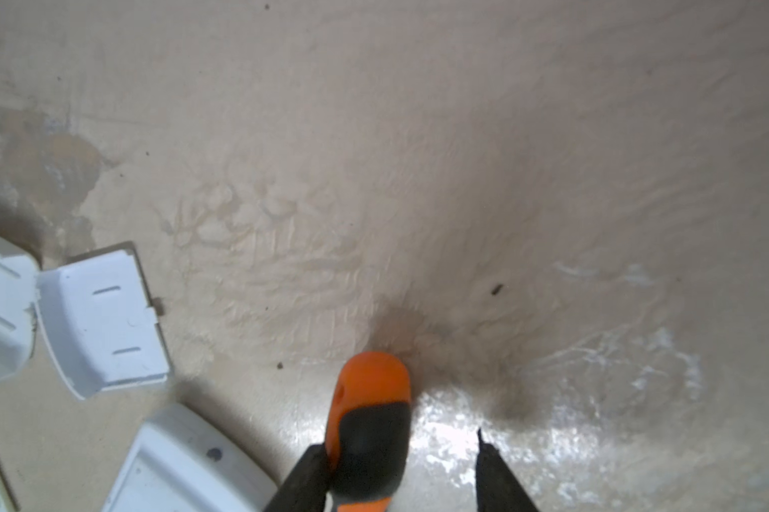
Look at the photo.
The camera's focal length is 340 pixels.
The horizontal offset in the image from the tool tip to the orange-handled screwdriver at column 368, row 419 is 0.7 centimeters left.
